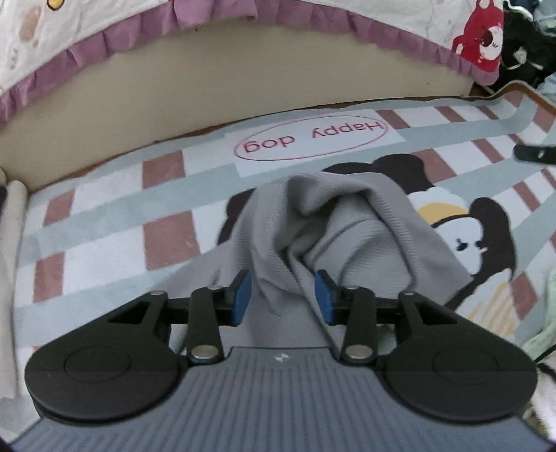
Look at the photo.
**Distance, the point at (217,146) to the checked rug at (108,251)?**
0.225 metres

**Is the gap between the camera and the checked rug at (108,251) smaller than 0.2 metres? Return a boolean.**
false

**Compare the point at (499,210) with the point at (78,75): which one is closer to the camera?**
the point at (78,75)

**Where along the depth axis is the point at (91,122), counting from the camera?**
0.322 metres

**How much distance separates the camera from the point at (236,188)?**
0.337 metres

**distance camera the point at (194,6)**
0.206 metres

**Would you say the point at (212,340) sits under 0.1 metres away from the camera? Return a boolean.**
true

